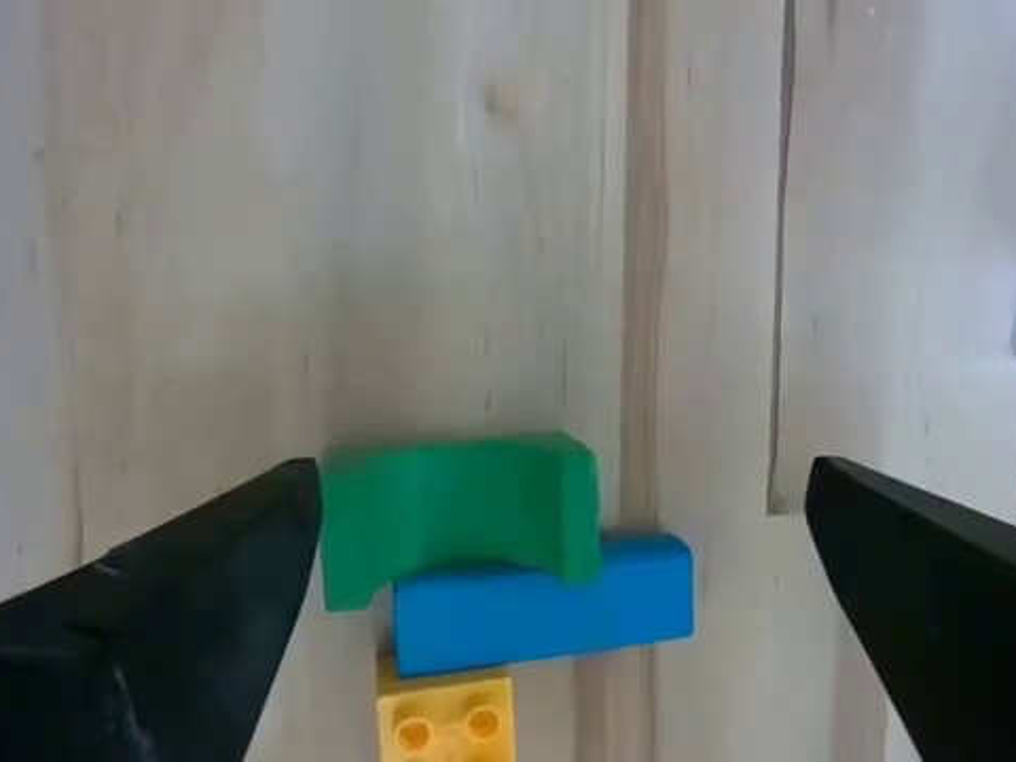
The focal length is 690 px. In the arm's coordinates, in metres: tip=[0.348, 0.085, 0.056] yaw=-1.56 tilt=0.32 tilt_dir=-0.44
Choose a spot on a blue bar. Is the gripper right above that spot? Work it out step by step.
Blue bar: at (545, 593)
Spot straight below the gripper: (528, 437)
Offset right in the image ≈ 0.005 m
Offset up in the image ≈ -0.038 m
Image right, in the arm's axes = (cos(yaw), sin(yaw)) = (cos(-1.56), sin(-1.56)) = (0.011, -1.000)
Image up, in the arm's axes = (-sin(yaw), cos(yaw)) = (1.000, 0.011)
Move = offset right × image right + offset up × image up = 0.005 × (0.011, -1.000) + (-0.038) × (1.000, 0.011) = (-0.038, -0.005) m
New position = tip + move = (0.348, 0.085) + (-0.038, -0.005) = (0.310, 0.080) m
Length of the move = √((-0.038)² + (-0.005)²) = 0.038 m
Lined up (within 0.02 m)? 0.038 ≥ 0.02, so no
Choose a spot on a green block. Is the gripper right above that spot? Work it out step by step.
Green block: at (458, 519)
Spot straight below the gripper: (528, 437)
Offset right in the image ≈ -0.016 m
Offset up in the image ≈ -0.020 m
Image right, in the arm's axes = (cos(yaw), sin(yaw)) = (cos(-1.56), sin(-1.56)) = (0.011, -1.000)
Image up, in the arm's axes = (-sin(yaw), cos(yaw)) = (1.000, 0.011)
Move = offset right × image right + offset up × image up = -0.016 × (0.011, -1.000) + (-0.020) × (1.000, 0.011) = (-0.020, 0.016) m
New position = tip + move = (0.348, 0.085) + (-0.020, 0.016) = (0.328, 0.101) m
Length of the move = √((-0.020)² + 0.016²) = 0.026 m
Lined up (within 0.02 m)? 0.026 ≥ 0.02, so no
